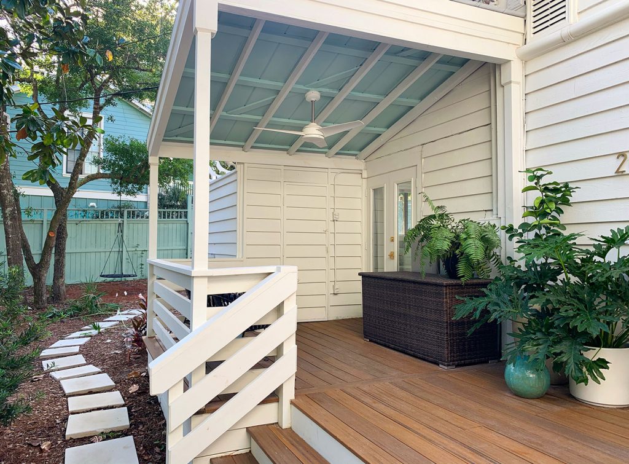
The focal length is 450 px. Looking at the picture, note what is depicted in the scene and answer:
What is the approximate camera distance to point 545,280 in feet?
9.23

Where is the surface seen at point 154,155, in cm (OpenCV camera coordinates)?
(-184, -87, 516)

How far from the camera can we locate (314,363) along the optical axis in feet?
11.8

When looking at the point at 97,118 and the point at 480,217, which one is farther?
the point at 480,217

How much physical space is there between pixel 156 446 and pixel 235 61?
3.04 metres

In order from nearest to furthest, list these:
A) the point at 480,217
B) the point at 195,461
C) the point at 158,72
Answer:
the point at 195,461, the point at 480,217, the point at 158,72

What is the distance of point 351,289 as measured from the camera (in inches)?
233

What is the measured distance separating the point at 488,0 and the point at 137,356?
5.07 meters

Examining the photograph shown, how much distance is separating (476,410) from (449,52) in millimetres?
2476

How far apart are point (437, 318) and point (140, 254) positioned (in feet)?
27.3

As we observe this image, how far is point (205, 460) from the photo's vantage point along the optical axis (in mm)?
2551

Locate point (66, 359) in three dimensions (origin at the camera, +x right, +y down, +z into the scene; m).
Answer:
(-2.76, 1.42, 5.00)

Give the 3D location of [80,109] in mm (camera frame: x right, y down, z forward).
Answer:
(-5342, -2794, 10273)

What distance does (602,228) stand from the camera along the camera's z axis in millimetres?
2928

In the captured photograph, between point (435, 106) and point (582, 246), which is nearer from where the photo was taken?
point (582, 246)

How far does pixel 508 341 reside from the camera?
140 inches

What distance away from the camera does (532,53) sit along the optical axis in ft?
11.2

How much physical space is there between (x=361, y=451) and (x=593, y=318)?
141 centimetres

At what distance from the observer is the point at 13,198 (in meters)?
7.00

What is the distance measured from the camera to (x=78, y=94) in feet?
28.3

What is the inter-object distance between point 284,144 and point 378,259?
1.83 meters

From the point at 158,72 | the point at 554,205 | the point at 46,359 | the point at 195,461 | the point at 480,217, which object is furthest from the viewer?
the point at 158,72

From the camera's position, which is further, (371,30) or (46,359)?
(46,359)
